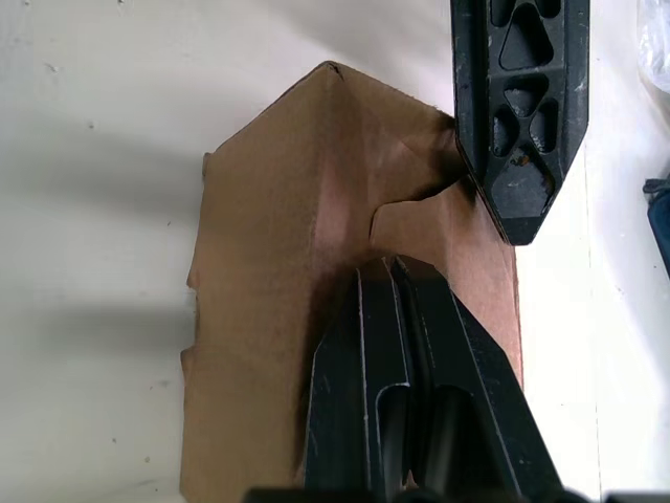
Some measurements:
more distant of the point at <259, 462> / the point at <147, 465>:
The point at <147, 465>
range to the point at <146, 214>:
11 centimeters
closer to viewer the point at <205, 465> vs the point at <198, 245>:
The point at <205, 465>
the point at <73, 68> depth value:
11 centimeters
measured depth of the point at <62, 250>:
10 centimeters
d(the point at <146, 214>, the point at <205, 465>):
7 centimeters
